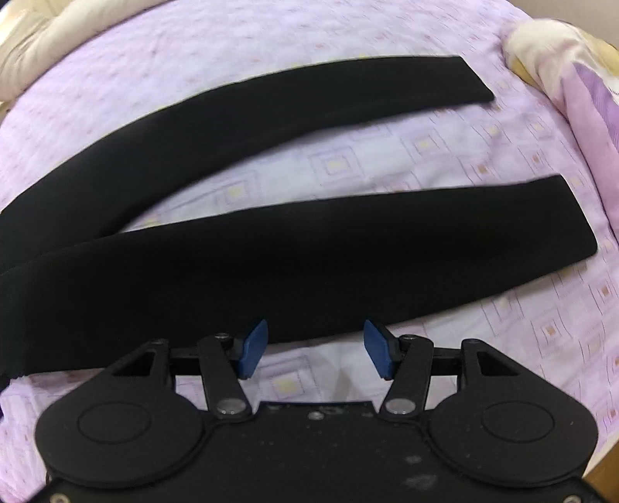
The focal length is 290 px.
The spot at pixel column 325, row 247 is at a depth of 0.19 m.
The spot at pixel column 274, row 387 is at a depth of 0.18 m.
The spot at pixel column 508, row 96 is at a depth of 0.26 m.
The spot at pixel column 381, row 88 is at a depth of 0.26 m.
The spot at pixel column 530, row 75 is at a depth of 0.25 m.
The spot at pixel column 415, row 163 is at a depth of 0.23 m.
Relative to the camera, the spot at pixel column 136, row 239 sits at a depth of 0.19 m.
